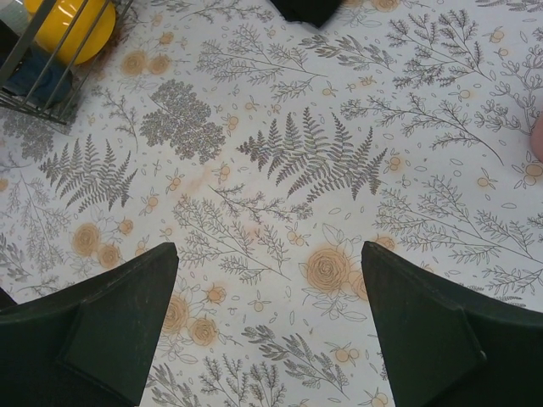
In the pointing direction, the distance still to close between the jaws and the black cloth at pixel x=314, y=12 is thirty-two centimetres.
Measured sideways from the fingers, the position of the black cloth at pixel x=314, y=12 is five centimetres right.
